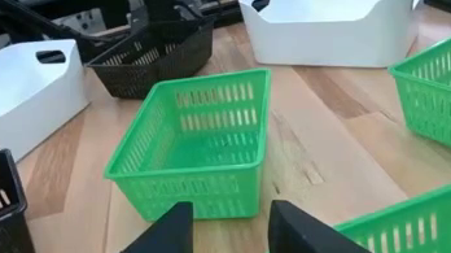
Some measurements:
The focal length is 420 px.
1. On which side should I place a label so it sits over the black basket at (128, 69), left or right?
left
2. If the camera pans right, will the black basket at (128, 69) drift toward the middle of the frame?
no
